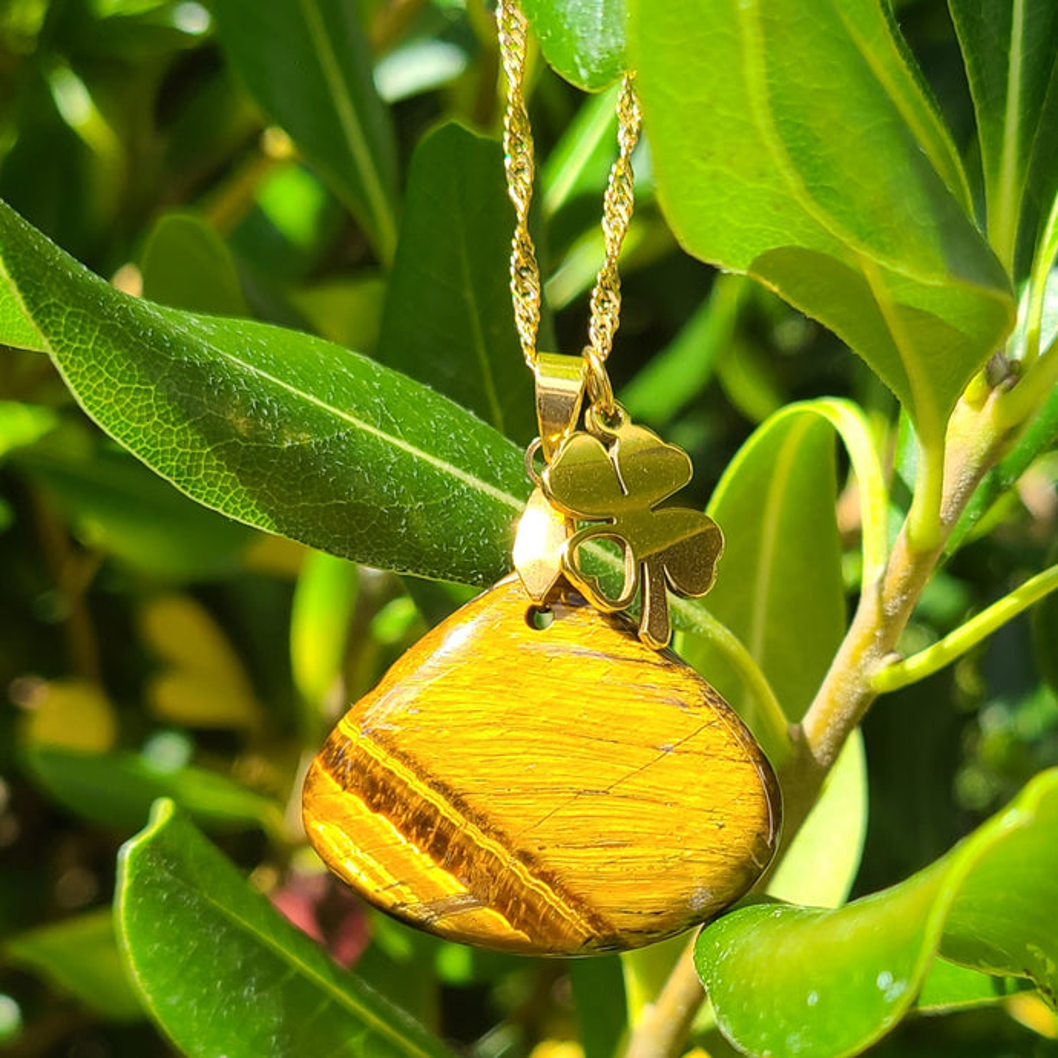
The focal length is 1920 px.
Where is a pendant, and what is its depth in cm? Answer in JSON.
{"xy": [557, 727], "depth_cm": 12.6}
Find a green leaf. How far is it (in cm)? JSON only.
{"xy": [459, 282], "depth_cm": 15.2}
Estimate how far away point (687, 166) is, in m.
0.109
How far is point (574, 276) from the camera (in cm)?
19.5
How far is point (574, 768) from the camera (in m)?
0.125
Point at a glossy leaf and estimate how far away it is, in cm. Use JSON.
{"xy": [778, 561], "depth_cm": 15.2}
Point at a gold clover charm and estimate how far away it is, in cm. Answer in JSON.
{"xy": [634, 520], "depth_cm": 13.1}
